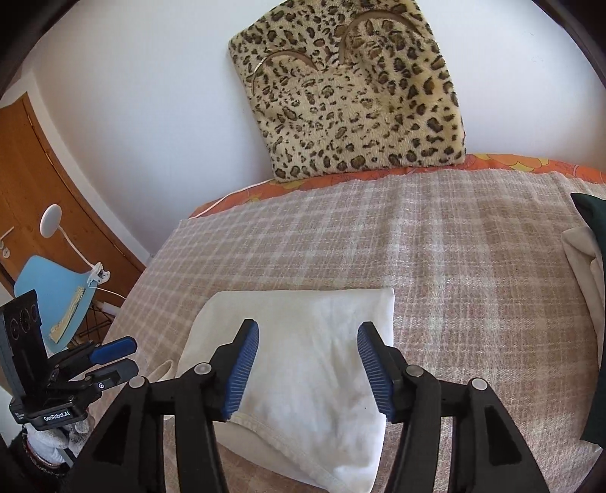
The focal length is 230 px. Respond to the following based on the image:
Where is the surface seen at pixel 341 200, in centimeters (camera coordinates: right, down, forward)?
(5.0, -8.8, 31.1)

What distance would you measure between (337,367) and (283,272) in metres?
0.136

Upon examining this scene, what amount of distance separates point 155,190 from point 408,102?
99.6 centimetres

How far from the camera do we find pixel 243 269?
30.1 cm

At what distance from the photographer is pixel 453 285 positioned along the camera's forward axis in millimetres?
161

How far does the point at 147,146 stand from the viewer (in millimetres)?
634

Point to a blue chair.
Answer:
[49, 292]

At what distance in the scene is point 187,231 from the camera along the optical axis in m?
0.526

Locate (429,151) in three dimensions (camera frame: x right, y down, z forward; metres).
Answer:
(0.179, -0.163, 0.275)

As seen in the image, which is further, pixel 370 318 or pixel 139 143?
pixel 139 143

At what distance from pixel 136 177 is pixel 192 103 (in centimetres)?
58.9

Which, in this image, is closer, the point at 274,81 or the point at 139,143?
the point at 274,81

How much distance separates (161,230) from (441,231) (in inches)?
51.53

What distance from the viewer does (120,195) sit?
3.300 feet

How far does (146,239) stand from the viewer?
131.7 cm

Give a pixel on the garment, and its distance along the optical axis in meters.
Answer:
(303, 341), 0.169 meters

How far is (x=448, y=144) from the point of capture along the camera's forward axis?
0.256m

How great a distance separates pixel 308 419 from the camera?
12.8 cm

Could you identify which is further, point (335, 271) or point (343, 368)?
point (335, 271)
